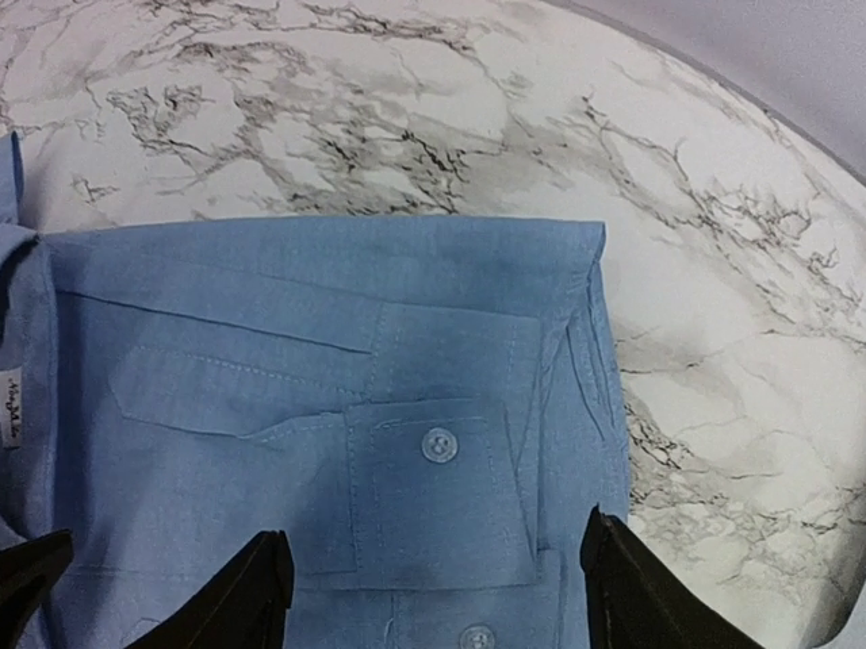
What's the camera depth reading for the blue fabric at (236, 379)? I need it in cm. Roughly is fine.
Around 16 cm.
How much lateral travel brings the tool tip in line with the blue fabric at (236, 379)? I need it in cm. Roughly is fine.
7 cm to the left.
